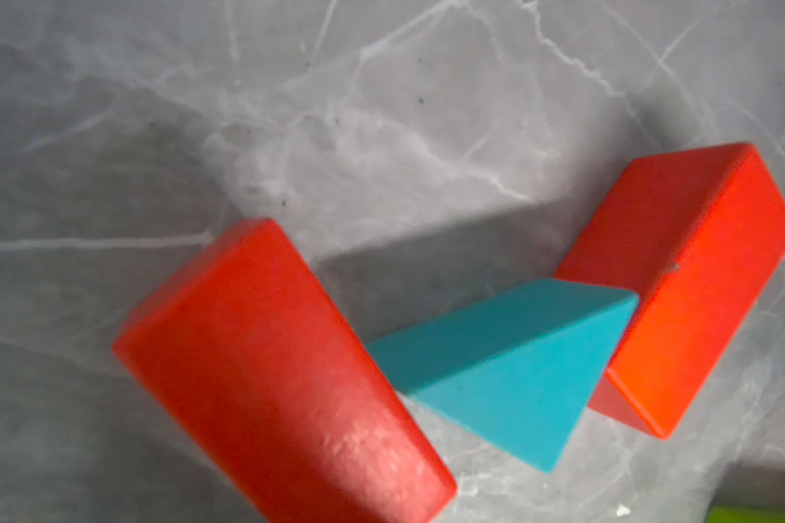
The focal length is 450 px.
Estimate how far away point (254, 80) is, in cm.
9.1
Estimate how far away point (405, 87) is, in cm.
10.2
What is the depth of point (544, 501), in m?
0.133
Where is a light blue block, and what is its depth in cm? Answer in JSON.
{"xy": [506, 364], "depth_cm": 8.4}
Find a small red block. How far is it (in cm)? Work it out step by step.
Location: (238, 344)
Opposite edges: (224, 472), (362, 344)
Size in pixels = √((362 − 224)² + (472 − 344)²) = 188 px
Physical size ≈ 2.8 cm
Depth = focal length × physical size ÷ size in pixels = 450 × 2.8 ÷ 188 = 6.7 cm
